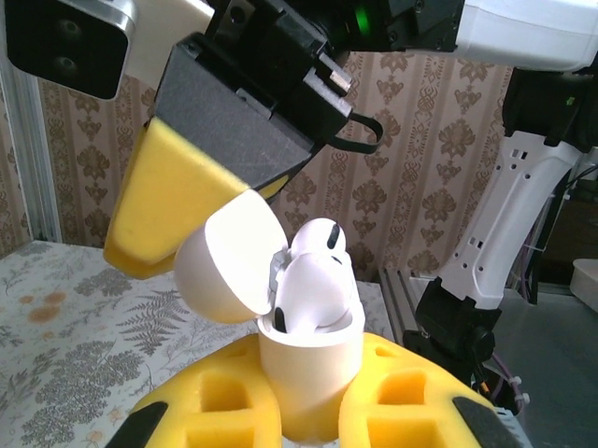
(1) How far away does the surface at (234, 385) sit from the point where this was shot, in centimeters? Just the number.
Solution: 6.8
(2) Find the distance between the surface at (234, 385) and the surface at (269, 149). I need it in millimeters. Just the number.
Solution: 78
